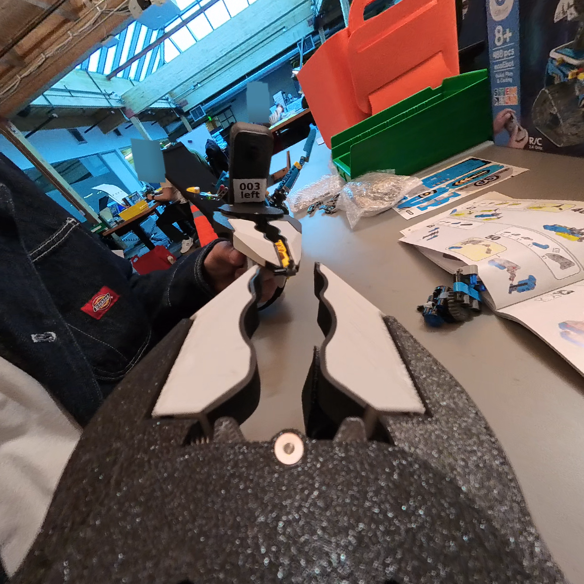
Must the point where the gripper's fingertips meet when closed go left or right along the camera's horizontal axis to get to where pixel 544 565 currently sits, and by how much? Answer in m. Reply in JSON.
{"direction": "right", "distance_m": 0.043}

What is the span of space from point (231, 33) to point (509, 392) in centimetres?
721.3

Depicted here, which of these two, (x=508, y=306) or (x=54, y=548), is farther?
(x=508, y=306)

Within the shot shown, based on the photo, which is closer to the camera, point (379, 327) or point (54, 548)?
point (54, 548)

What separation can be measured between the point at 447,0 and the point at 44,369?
936 mm

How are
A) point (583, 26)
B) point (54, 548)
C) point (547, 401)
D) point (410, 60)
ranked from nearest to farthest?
point (54, 548), point (547, 401), point (583, 26), point (410, 60)

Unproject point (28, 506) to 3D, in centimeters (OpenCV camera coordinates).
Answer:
(-22.1, 17.9, 20.5)

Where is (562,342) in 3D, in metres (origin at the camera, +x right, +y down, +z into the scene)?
(0.179, 0.034, 0.162)

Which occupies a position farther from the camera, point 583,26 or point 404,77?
point 404,77

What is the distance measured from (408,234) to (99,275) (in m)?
0.415

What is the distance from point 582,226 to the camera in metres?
0.206

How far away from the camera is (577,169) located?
30.0 centimetres

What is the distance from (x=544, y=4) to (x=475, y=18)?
3.431ft

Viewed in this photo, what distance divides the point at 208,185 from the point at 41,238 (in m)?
1.196

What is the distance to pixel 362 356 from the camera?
0.077 meters

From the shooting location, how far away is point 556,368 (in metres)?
0.164

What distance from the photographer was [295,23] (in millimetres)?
4973

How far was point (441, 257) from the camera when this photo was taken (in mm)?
278

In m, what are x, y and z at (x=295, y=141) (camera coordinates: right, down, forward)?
(0.045, -1.800, 2.927)

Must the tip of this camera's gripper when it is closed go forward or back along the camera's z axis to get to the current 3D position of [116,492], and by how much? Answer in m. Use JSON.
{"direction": "back", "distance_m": 0.104}

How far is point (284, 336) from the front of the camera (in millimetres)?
298

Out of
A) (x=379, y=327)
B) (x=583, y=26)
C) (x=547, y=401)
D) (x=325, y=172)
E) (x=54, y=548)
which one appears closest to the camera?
(x=54, y=548)

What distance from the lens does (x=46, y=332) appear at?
23.6cm

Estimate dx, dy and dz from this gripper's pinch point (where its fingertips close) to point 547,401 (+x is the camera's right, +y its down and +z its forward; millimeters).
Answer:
(161, 83, 1)

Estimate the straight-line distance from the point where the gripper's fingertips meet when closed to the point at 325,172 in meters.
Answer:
0.740

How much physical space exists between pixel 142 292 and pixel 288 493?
404 mm

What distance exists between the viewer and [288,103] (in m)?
4.275
